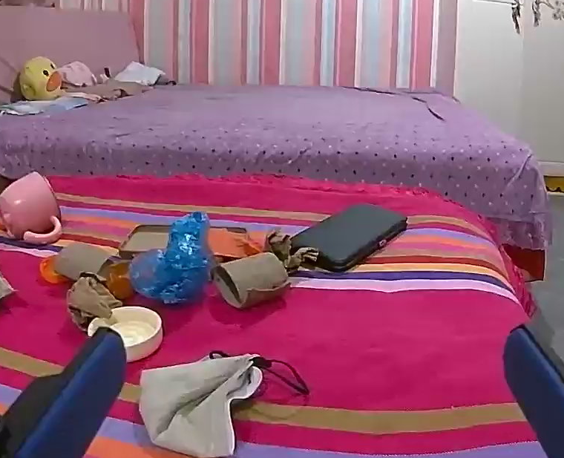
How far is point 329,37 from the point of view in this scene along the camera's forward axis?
2926 millimetres

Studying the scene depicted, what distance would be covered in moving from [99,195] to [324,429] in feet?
1.707

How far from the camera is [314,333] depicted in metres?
0.373

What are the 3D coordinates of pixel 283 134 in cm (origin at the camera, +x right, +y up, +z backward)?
(0.2, 27.1, -130.0)

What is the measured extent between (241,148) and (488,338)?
39.06 inches

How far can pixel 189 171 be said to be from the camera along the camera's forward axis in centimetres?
127.7

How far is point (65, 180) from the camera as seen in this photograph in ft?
2.316

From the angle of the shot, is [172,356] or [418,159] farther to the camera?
[418,159]

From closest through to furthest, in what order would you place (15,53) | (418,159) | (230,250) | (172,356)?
1. (172,356)
2. (230,250)
3. (418,159)
4. (15,53)

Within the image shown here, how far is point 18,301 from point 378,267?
376 mm

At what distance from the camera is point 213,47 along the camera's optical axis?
3.084 m

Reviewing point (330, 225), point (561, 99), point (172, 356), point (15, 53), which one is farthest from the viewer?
point (561, 99)

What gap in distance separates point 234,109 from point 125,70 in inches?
62.65

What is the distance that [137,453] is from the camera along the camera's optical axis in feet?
0.827

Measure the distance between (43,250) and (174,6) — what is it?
304.0 cm

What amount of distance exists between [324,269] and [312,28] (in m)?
2.826

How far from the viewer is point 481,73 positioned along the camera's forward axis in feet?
7.447

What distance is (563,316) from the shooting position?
1223mm

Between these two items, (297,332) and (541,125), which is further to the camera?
(541,125)

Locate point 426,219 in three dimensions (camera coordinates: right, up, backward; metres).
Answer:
(0.190, 0.011, -0.585)

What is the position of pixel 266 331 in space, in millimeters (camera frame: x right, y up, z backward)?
(-13, -86, -377)

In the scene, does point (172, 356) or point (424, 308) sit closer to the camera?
point (172, 356)

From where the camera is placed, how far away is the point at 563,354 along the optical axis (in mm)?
1051
